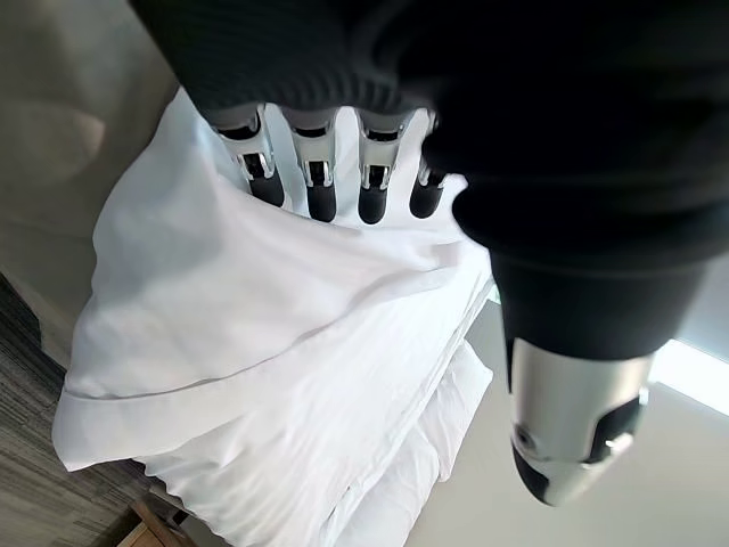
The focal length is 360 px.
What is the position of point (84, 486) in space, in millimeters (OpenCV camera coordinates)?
(-727, 486, 899)

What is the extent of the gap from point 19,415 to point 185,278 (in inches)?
34.16

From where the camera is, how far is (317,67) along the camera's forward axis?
0.06 meters

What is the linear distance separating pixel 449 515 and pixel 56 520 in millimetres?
1070

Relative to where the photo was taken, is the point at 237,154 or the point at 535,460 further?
the point at 237,154

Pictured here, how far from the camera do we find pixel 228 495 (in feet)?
1.28

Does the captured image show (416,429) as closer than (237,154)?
No

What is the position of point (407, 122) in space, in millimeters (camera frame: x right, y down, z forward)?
(14, -68, 143)

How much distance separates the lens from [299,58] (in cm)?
6.3

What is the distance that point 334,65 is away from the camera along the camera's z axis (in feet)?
0.21

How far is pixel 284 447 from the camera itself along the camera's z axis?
0.38 meters

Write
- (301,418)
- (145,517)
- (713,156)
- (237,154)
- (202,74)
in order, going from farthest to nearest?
1. (145,517)
2. (301,418)
3. (237,154)
4. (202,74)
5. (713,156)

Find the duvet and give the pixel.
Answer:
(275, 343)

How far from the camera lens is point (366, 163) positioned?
161mm

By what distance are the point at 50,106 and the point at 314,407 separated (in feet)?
1.12

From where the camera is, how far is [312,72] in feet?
0.22

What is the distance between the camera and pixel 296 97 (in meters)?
0.08

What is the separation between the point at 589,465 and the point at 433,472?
3.898ft
